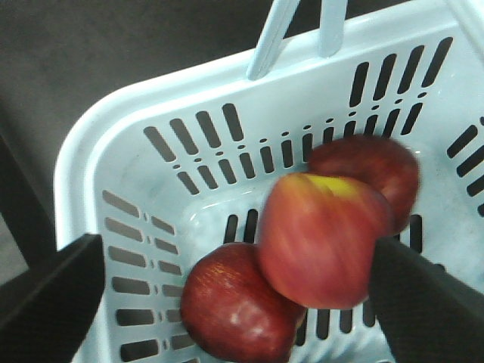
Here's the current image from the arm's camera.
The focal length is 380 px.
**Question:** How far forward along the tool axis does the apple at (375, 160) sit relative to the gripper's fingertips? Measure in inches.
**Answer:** about 5.1 in

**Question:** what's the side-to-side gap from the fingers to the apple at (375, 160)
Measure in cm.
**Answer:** right: 8.7 cm

